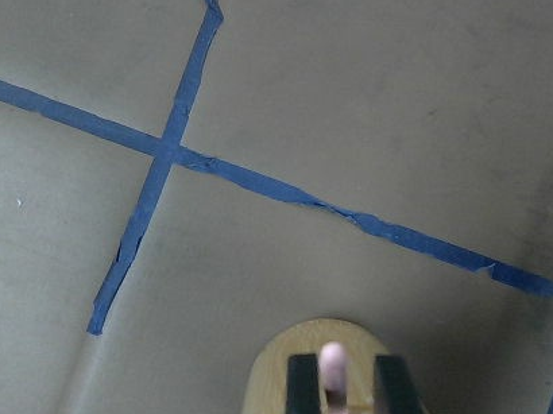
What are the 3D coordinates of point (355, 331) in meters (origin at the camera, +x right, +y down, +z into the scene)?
(0.039, 0.061, 0.313)

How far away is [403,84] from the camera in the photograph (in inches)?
12.62

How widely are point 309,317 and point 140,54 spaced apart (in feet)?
0.534

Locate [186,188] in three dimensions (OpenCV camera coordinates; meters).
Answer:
(-0.047, -0.010, 0.327)

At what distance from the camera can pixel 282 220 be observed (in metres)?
0.325

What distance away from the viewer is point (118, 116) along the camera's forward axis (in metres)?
0.327

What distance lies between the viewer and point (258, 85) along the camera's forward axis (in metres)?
0.323

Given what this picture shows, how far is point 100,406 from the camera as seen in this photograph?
13.09 inches

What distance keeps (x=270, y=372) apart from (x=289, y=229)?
80 millimetres

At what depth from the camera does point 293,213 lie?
0.325m

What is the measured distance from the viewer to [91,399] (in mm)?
333

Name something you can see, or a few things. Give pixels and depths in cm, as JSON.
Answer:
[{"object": "holder", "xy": [271, 372], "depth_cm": 27.1}, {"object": "chopstick", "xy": [335, 386], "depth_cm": 17.8}]

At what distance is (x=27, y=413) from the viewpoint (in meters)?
0.334

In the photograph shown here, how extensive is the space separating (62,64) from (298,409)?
10.03 inches

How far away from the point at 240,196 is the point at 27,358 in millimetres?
138
